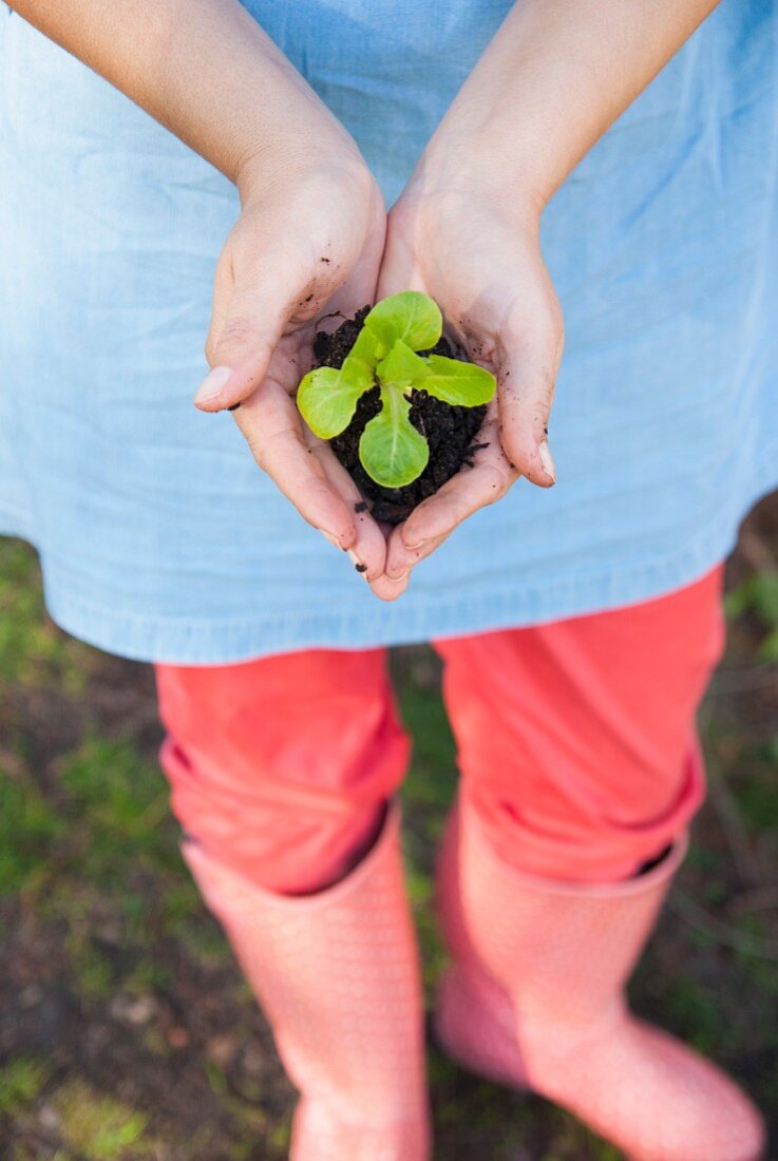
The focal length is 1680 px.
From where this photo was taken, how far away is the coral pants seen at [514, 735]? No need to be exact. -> 38 in.
